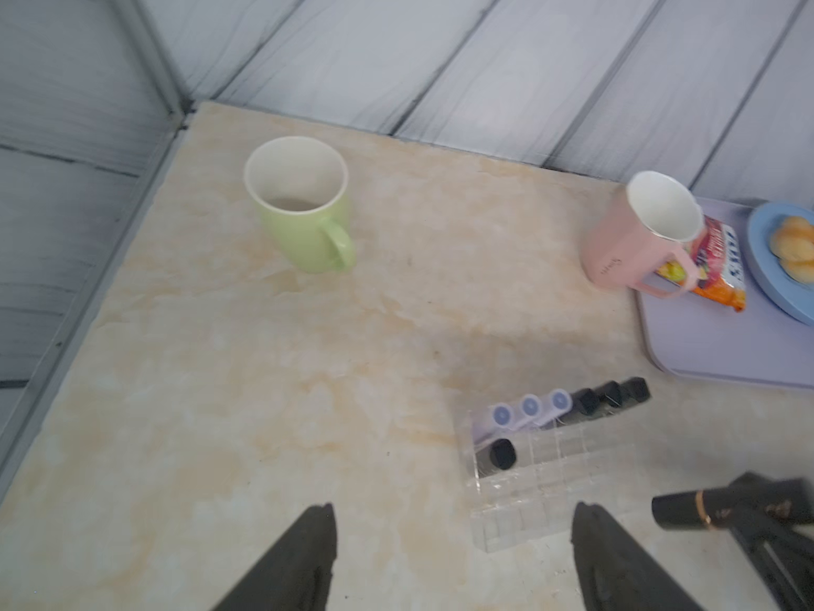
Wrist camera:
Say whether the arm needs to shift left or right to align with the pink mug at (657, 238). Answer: right
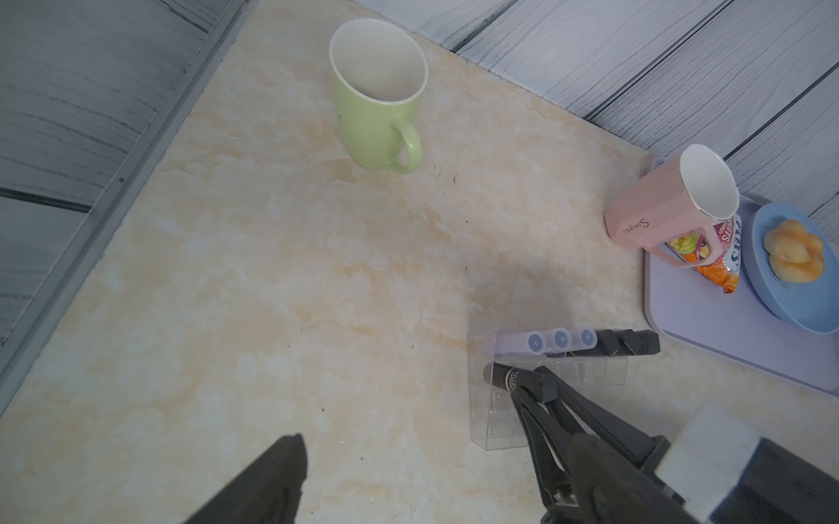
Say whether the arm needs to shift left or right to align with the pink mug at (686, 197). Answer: right
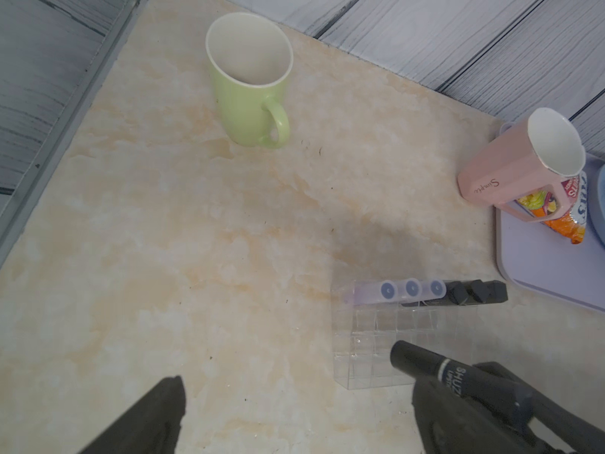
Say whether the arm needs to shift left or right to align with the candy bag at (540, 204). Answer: right
